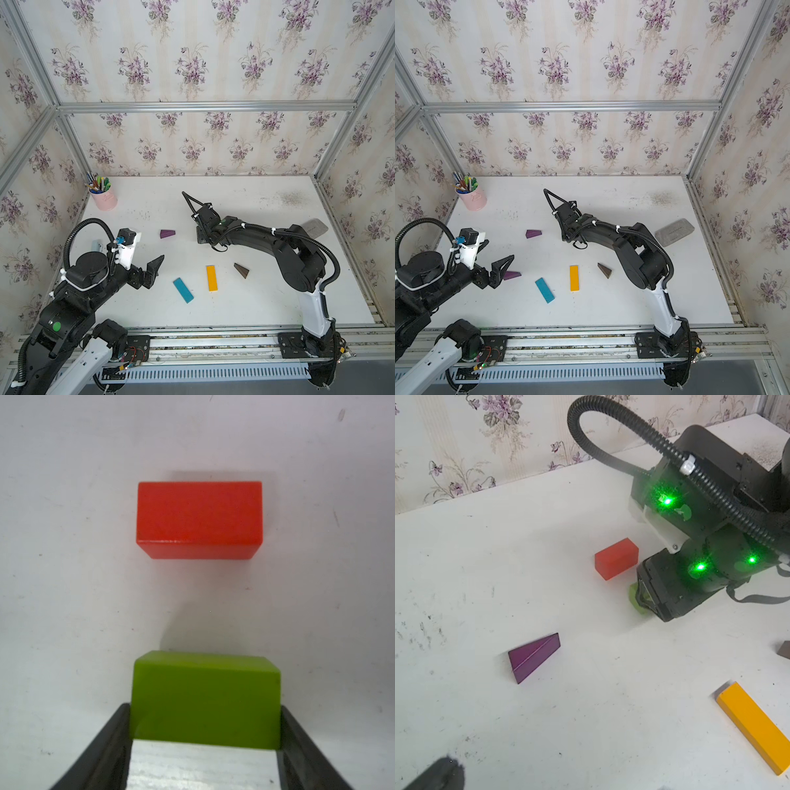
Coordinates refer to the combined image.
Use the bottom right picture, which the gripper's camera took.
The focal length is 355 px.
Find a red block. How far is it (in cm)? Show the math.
Position in the image: (617, 557)
Edge pixels: (596, 570), (638, 548)
Apparent size = sqrt((638 - 596)^2 + (570 - 548)^2) = 47 px
True size ≈ 6.8 cm
Depth = focal length * true size / apparent size = 355 * 6.8 / 47 = 51.4 cm
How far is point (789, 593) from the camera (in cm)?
51.8
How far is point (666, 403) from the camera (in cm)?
78.7
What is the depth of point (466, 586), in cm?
48.8
